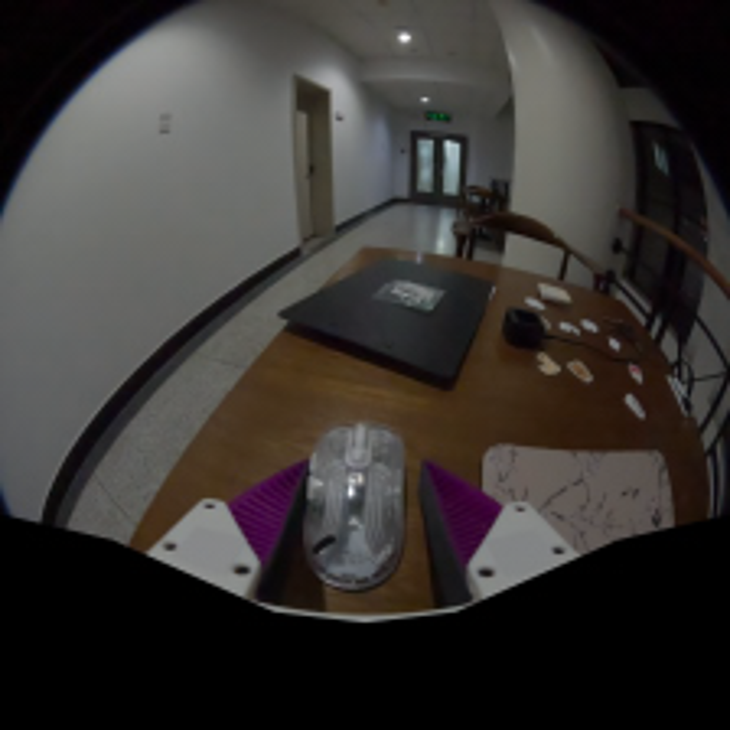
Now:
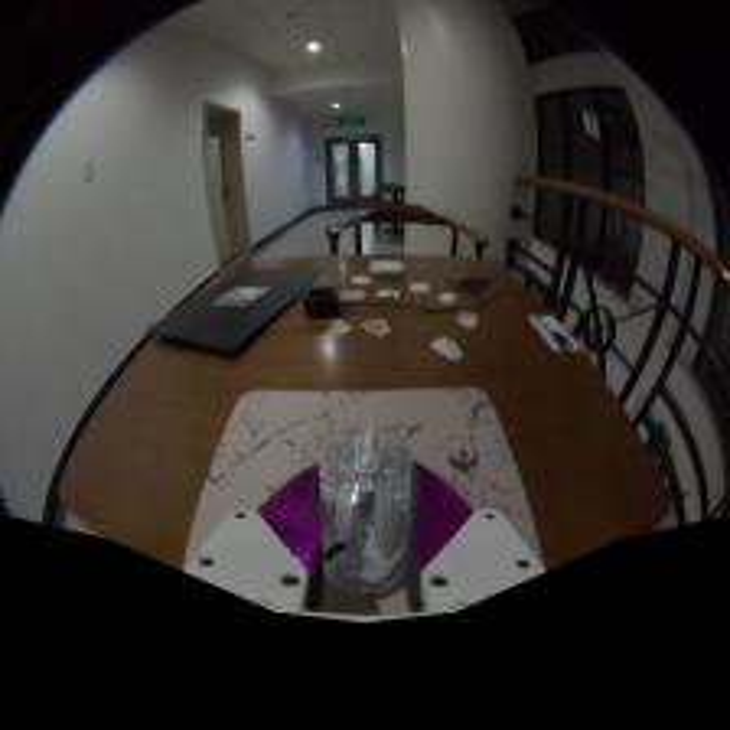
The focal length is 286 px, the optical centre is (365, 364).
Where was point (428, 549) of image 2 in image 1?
on the gripper
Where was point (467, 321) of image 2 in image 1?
[636, 375]
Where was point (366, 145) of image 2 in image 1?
[452, 143]
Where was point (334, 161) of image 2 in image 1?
[418, 154]
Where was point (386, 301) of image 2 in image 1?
[571, 337]
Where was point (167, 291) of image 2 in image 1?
[244, 261]
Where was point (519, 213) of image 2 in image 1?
[619, 246]
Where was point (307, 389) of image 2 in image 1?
[555, 446]
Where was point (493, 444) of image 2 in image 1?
[667, 503]
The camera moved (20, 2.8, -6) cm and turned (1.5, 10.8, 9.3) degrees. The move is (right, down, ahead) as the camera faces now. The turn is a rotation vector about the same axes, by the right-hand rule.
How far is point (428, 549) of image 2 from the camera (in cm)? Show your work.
Same point in image 1: it moves with the camera, so can't triangulate
Estimated depth: about 9.0 cm
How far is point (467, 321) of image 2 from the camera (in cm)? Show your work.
Same point in image 1: (636, 375)
Lens distortion: too large to triangulate
Estimated depth: about 40.8 cm
